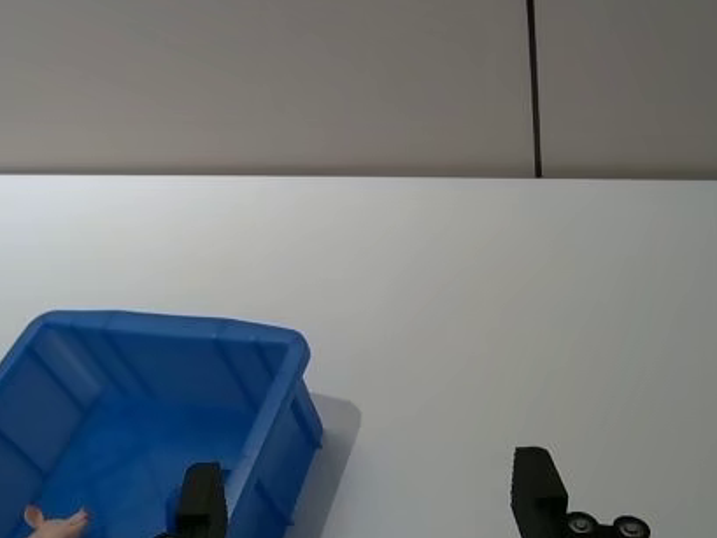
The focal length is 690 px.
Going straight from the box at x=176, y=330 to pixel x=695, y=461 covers 27 centimeters.
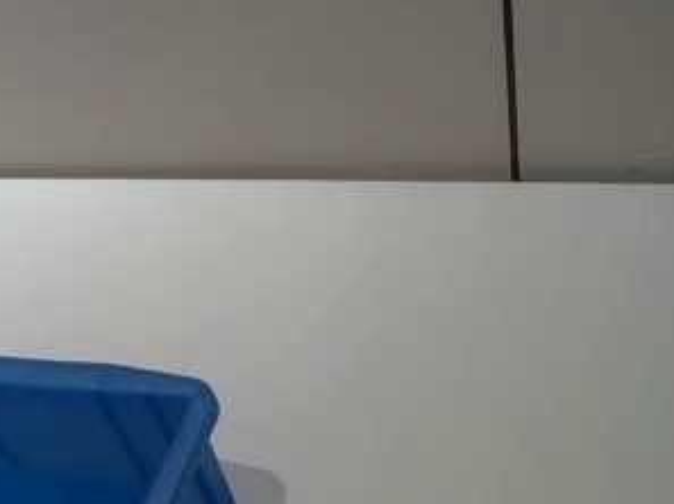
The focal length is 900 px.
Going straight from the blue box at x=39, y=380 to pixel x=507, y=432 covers 20 centimeters.
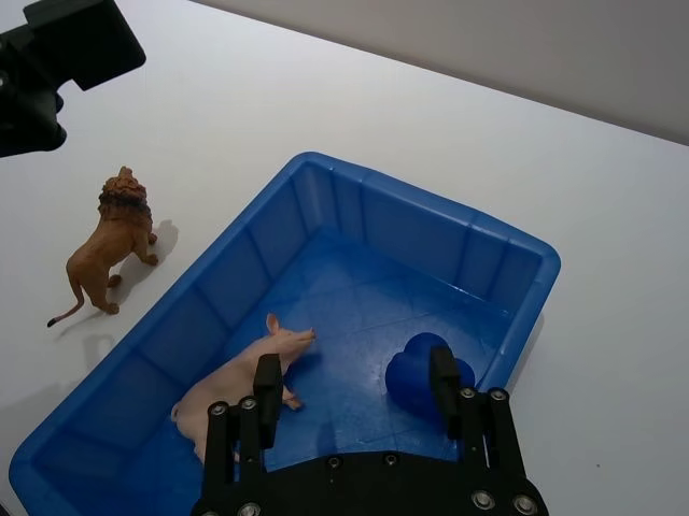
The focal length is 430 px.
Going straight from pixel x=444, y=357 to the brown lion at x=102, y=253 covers 25 centimeters.
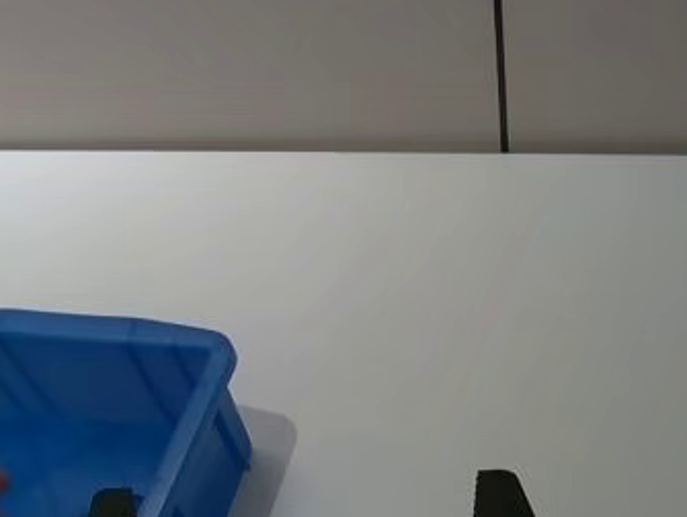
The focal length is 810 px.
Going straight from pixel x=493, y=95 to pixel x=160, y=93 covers 22 centimeters.
